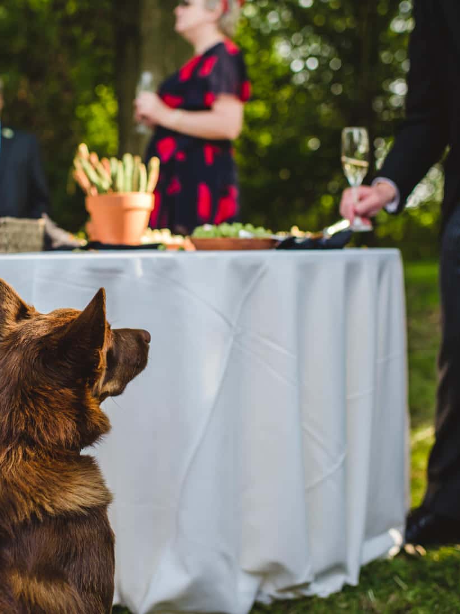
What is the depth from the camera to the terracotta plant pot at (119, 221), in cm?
264.3
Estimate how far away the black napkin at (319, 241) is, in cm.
252.7
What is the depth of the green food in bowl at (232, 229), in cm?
259.0
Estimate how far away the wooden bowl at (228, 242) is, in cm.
250.0
